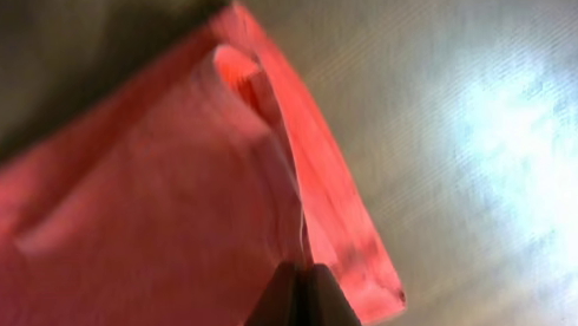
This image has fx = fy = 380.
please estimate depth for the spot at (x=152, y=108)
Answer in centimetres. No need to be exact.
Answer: ~20 centimetres
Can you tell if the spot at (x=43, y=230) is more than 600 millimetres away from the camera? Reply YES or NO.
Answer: NO
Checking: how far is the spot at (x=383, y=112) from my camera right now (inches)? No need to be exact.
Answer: ~8 inches
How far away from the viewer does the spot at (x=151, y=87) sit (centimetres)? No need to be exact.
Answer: ~19 centimetres
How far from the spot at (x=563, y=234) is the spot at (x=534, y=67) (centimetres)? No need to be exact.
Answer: ~11 centimetres
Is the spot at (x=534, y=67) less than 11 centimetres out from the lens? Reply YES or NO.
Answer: NO
